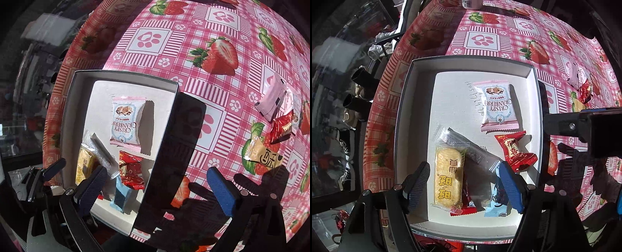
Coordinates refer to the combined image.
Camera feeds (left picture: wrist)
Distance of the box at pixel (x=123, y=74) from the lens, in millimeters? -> About 152 mm.
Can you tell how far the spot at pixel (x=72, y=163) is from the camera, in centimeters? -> About 21.9 cm.
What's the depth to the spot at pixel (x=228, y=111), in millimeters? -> About 155 mm.
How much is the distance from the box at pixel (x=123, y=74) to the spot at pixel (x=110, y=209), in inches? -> About 10.4 in.
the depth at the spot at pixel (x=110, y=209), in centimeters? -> About 21.0 cm.
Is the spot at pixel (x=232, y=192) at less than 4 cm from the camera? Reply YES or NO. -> NO.
